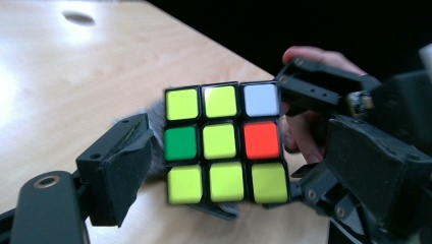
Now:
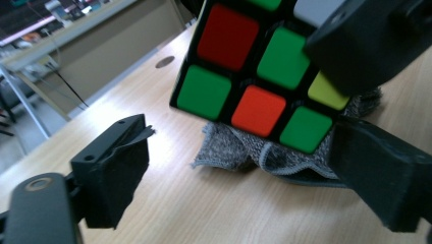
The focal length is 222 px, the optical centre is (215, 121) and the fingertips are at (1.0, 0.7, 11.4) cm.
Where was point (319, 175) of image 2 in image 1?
[219, 207]
